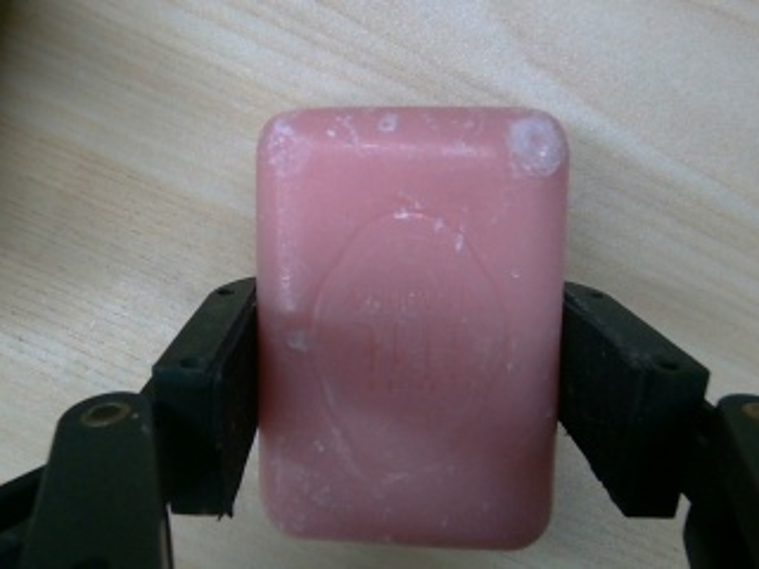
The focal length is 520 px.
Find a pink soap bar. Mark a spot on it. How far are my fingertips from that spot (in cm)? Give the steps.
Where the fingertips would meet: pixel (400, 314), depth ≈ 11.2 cm
Pink soap bar: pixel (411, 221), depth ≈ 7.5 cm
Forward = object depth - fingertip depth = 7.5 - 11.2 = -3.7 cm
Right of the fingertips ≈ -0.1 cm
Down from the fingertips ≈ -1.6 cm
Total distance = √(forward² + right² + down²) = √((-3.7)² + (-0.1)² + (-1.6)²) = 4.0 cm
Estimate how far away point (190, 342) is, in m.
0.075
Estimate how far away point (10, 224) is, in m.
0.118
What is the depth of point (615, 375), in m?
0.073
